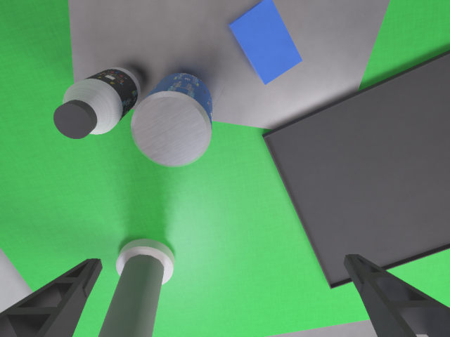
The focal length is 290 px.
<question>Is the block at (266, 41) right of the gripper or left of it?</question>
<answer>right</answer>
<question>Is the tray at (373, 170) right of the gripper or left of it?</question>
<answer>right</answer>
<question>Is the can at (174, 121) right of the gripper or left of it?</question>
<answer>left</answer>
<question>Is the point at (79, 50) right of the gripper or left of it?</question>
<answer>left</answer>
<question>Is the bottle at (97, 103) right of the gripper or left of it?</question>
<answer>left</answer>
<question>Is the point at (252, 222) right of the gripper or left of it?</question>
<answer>right</answer>
